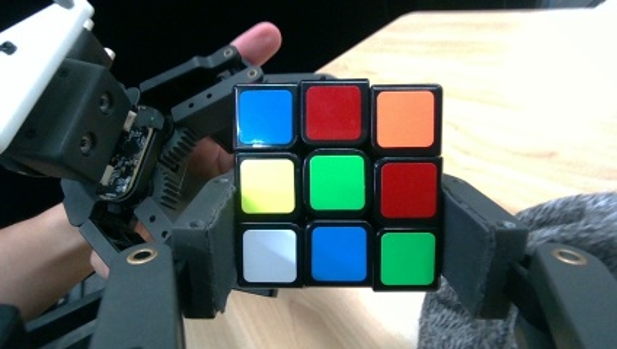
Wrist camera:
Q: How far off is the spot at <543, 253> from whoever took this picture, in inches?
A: 2.4 in
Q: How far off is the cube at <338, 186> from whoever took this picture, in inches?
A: 3.3 in
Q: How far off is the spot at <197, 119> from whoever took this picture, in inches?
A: 6.0 in
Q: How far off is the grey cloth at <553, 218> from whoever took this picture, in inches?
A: 5.2 in
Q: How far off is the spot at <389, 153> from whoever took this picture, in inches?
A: 3.3 in
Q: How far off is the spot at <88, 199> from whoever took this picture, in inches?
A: 5.5 in
